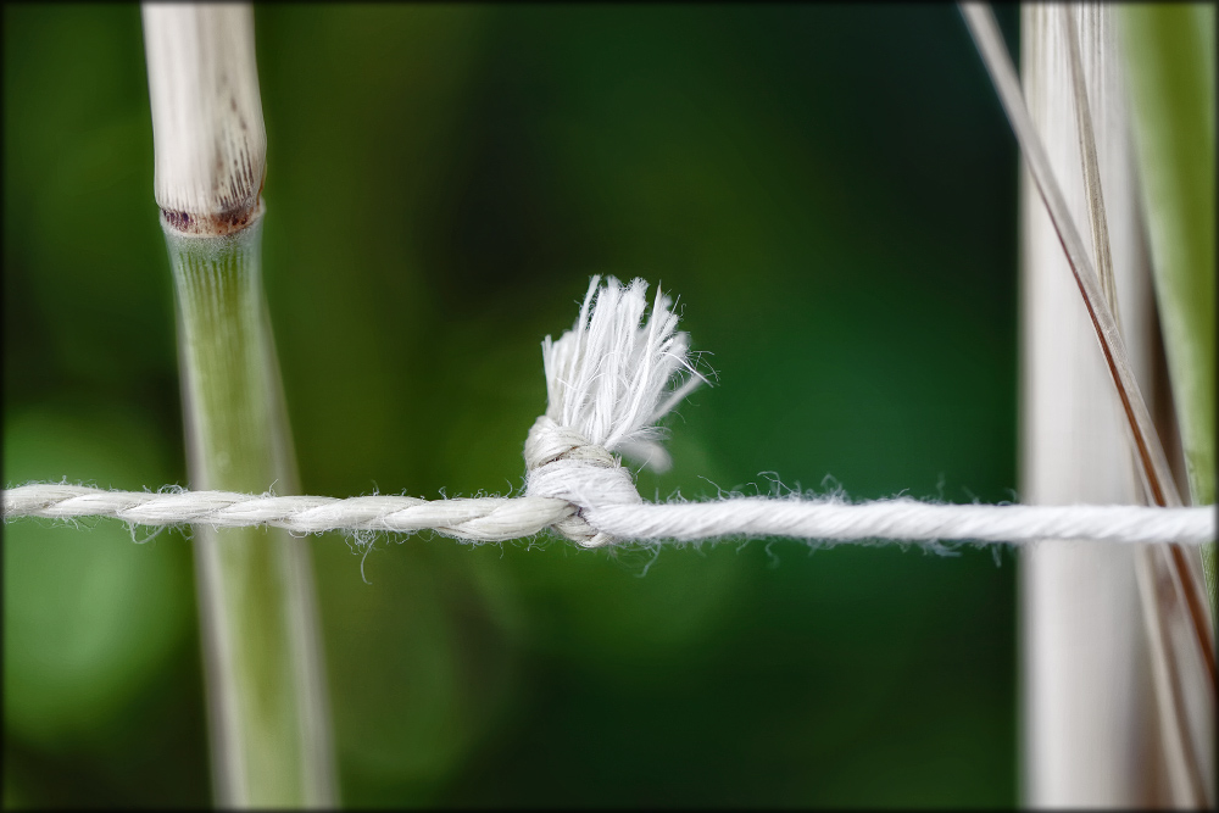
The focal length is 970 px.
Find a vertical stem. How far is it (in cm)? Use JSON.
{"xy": [248, 560], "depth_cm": 7.4}
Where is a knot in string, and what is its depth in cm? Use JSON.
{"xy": [575, 478], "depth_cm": 5.4}
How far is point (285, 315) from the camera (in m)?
0.096
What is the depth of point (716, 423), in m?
0.094
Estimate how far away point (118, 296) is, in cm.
9.7
